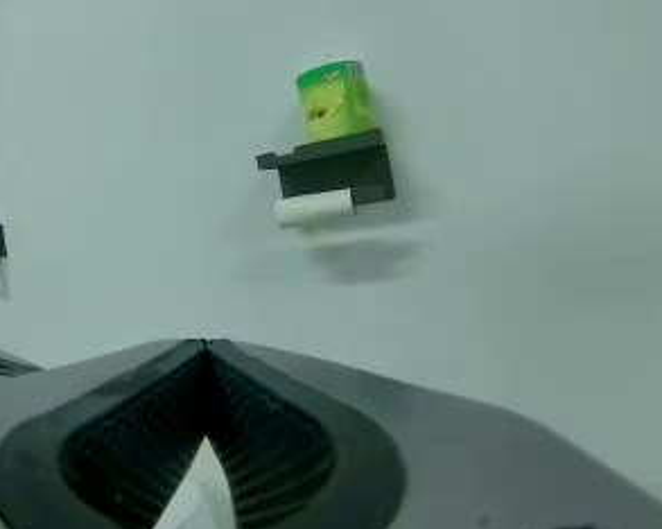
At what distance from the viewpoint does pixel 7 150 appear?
64.1 centimetres

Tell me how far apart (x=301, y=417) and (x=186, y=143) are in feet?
1.907

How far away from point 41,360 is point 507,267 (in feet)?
3.736

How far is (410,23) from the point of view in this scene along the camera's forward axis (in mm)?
438

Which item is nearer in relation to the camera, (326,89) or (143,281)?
(326,89)

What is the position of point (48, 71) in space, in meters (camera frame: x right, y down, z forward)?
(-0.690, -0.467, 0.554)

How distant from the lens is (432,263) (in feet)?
1.726

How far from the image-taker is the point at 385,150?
0.497m

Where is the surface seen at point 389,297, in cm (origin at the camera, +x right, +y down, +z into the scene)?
(8.8, 5.0, 54.9)

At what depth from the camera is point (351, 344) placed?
57.8cm

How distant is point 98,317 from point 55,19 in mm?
798

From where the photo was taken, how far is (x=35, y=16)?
1.708 feet

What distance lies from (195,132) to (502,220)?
0.510 meters

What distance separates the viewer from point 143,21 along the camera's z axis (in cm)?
49.0

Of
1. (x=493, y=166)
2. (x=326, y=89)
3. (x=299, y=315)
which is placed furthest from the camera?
(x=299, y=315)

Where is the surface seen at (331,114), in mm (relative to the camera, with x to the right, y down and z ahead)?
(8, -188, 415)

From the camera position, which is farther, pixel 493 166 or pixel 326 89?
pixel 493 166

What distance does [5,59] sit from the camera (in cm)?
57.1

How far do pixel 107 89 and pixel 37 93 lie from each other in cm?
29.4

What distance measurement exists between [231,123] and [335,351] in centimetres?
41.8

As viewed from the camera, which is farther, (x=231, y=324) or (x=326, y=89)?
(x=231, y=324)

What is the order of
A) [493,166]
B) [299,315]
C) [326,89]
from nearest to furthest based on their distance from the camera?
[326,89], [493,166], [299,315]

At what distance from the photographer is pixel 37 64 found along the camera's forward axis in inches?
21.87
